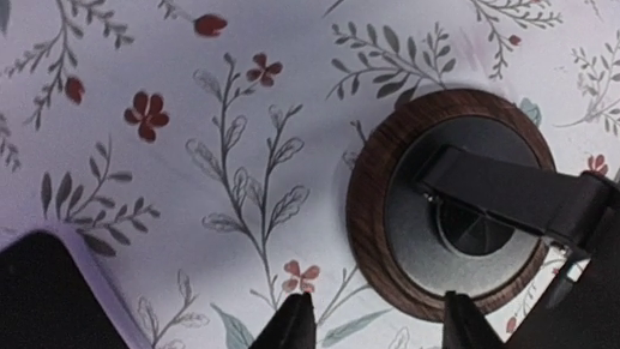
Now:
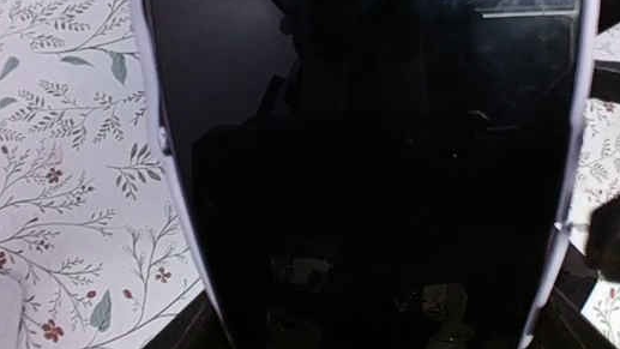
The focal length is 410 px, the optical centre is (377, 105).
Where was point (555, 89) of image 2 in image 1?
moved
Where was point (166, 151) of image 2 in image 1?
moved
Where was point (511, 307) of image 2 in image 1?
moved
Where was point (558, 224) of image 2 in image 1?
moved
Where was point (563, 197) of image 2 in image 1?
moved
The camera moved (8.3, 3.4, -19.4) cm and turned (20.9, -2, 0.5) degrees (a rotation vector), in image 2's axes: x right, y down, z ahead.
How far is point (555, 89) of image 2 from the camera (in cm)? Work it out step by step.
Match in image 1: it moved, so can't triangulate
Depth by eye ≈ 6.3 cm
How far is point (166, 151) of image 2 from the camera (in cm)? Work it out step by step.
Match in image 1: it moved, so can't triangulate
Depth by eye ≈ 7.0 cm
